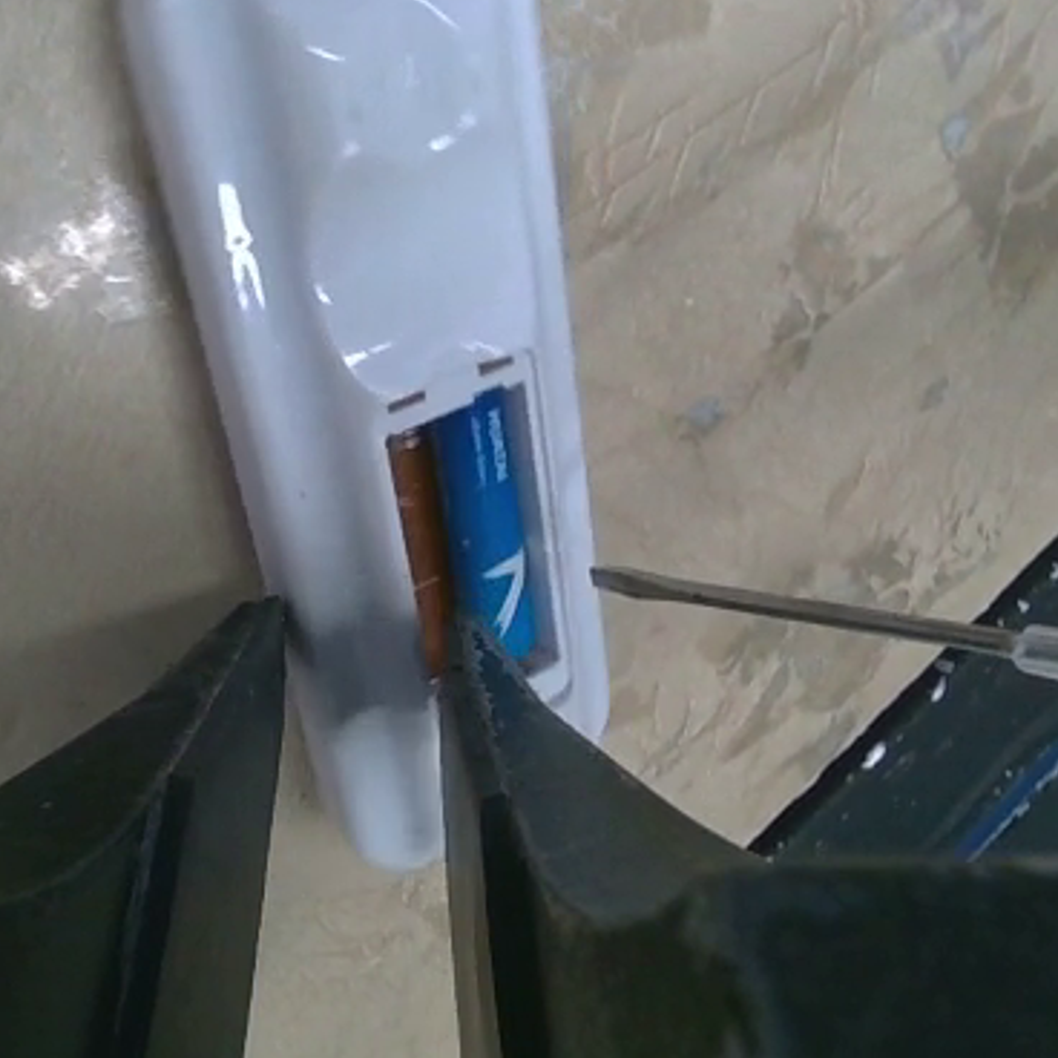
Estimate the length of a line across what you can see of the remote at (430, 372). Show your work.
True size ≈ 4.6 cm
Opposite edges: (218, 403), (571, 353)
Size in pixels = sqrt((571 - 218)^2 + (403 - 353)^2) = 357 px
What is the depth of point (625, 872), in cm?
6.7
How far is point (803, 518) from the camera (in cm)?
22.1
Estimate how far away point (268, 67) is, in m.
0.117
